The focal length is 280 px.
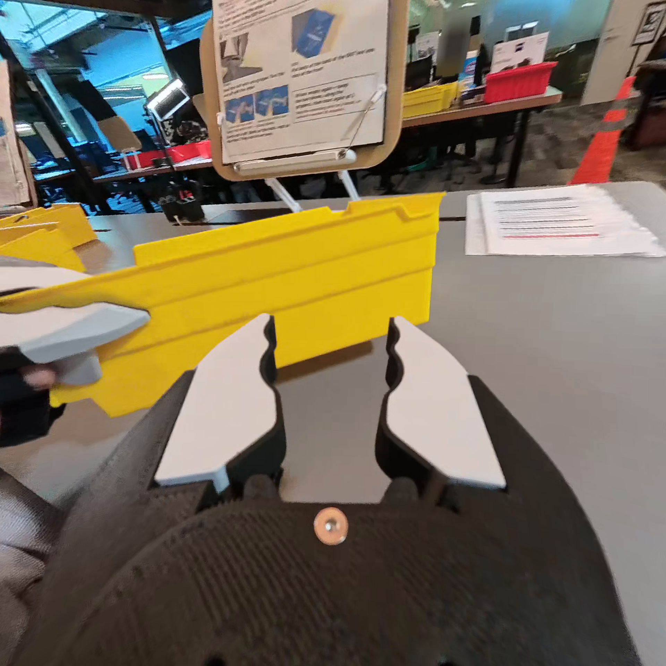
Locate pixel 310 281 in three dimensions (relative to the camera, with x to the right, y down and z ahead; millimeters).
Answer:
(-15, -35, 189)

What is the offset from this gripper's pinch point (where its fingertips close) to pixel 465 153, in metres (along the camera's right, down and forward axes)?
(1.635, -2.214, 3.306)

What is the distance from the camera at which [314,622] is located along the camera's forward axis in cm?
4.0

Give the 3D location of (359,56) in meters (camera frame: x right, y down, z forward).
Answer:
(0.036, -0.368, 0.372)

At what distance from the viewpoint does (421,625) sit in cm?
4.0

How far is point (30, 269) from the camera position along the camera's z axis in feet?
0.531

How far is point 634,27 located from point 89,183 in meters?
7.676

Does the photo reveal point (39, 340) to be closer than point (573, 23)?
Yes

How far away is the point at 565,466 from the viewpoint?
0.181 metres

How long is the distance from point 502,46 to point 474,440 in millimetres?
2333

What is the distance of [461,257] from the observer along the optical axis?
15.93 inches

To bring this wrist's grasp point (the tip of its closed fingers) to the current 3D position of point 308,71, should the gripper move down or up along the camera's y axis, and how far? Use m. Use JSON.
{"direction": "up", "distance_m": 0.367}

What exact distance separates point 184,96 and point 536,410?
8.705 ft

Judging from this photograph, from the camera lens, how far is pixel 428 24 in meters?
4.700

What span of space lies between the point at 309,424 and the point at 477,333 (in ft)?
0.622

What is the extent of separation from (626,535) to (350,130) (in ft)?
1.604

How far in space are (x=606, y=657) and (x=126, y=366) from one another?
0.726ft

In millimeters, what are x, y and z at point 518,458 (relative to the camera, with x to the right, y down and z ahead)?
(45, 30, 67)

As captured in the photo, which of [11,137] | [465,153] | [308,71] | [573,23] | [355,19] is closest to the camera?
[355,19]

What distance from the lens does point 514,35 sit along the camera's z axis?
7.446ft

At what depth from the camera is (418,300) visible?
0.224 m

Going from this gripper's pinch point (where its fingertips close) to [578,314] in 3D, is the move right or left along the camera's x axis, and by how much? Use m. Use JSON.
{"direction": "right", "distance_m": 0.247}

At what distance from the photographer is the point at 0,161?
0.982m

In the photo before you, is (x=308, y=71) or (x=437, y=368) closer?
(x=437, y=368)

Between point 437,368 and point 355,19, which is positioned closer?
point 437,368

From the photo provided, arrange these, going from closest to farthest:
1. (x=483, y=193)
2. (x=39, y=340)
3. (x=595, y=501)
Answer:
(x=39, y=340), (x=595, y=501), (x=483, y=193)

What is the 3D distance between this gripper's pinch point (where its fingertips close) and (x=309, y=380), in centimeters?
14.0
